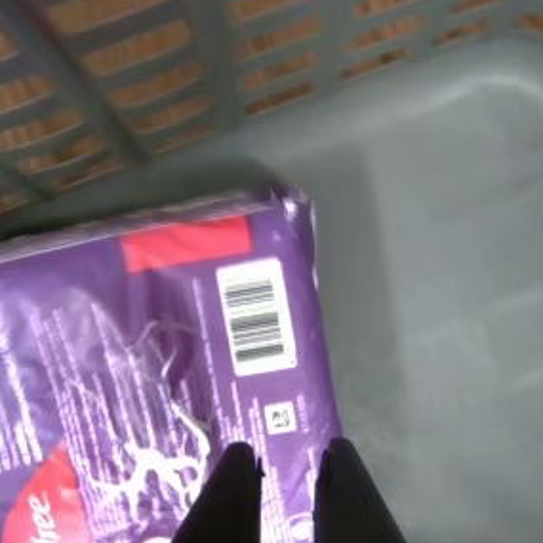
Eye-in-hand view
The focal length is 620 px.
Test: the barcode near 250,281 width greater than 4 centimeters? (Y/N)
N
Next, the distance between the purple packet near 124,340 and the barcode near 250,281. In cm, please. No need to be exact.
4 centimeters
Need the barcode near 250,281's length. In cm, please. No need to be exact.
3 centimeters
